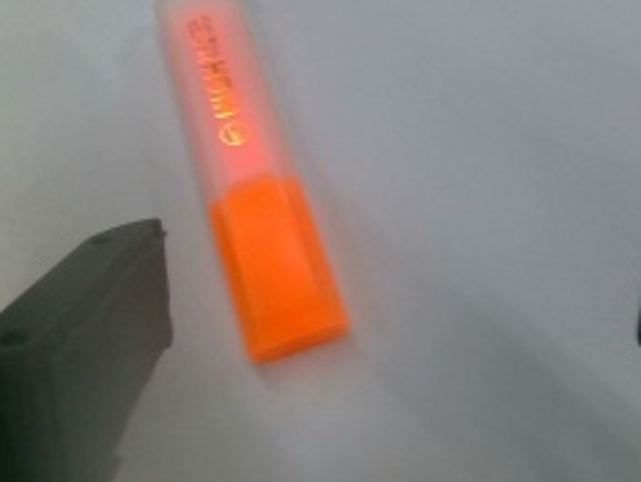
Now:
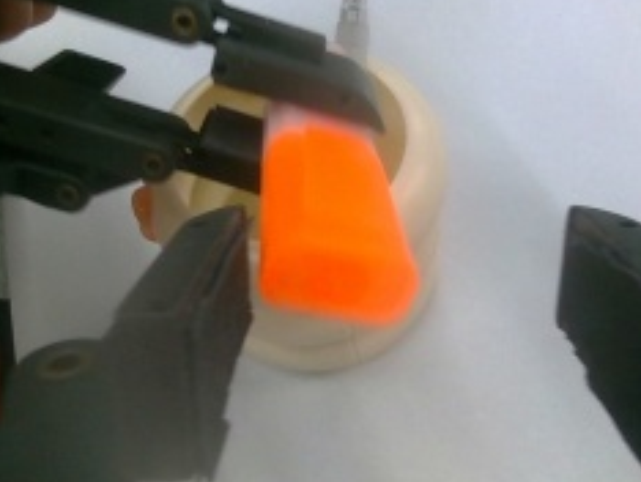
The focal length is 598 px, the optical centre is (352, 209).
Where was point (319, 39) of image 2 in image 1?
moved
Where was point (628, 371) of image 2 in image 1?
on the gripper
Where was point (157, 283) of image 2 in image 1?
on the gripper
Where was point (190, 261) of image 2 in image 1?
on the gripper
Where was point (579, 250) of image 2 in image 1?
on the gripper
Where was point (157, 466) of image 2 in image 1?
on the gripper
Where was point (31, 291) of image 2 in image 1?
out of view
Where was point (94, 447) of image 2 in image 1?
on the gripper
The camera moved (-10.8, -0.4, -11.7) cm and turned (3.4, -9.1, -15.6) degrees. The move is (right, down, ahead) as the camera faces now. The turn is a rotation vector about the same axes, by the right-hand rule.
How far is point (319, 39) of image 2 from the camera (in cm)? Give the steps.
Same point in image 1: it moved, so can't triangulate
Depth by eye ≈ 13.5 cm
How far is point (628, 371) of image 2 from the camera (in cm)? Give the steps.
Same point in image 1: it moves with the camera, so can't triangulate
Depth by eye ≈ 8.0 cm
